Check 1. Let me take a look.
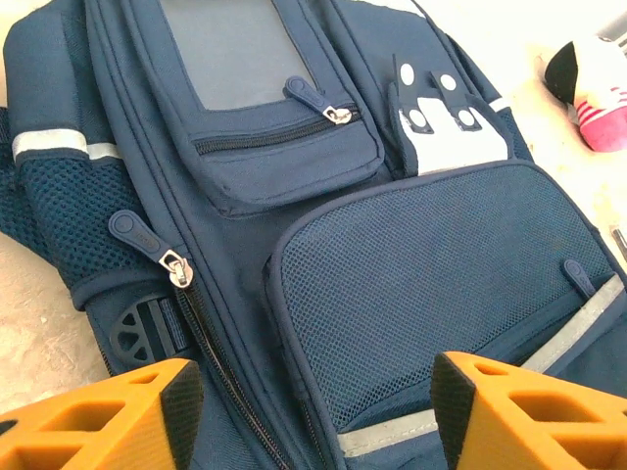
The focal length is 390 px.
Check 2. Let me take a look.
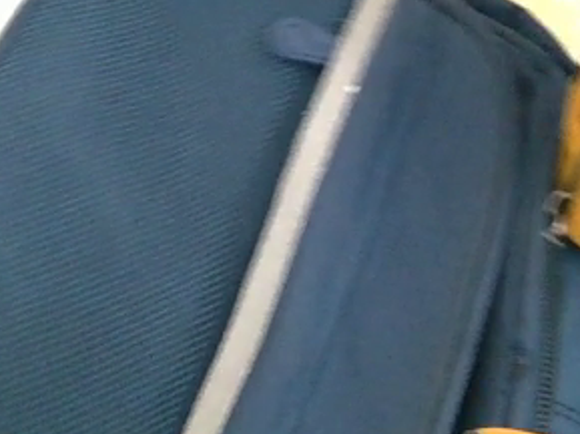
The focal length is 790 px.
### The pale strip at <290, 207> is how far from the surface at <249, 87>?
41 millimeters

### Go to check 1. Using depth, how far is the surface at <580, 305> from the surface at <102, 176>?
290 millimeters

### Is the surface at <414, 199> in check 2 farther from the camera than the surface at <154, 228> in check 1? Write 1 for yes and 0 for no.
1

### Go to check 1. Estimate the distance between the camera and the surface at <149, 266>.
176 millimeters

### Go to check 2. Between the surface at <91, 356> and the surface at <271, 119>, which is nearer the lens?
the surface at <91, 356>

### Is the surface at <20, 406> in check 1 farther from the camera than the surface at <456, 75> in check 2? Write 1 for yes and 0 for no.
0

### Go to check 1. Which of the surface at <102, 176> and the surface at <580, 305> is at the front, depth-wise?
the surface at <102, 176>

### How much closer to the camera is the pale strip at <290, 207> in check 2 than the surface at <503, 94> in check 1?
328 millimeters

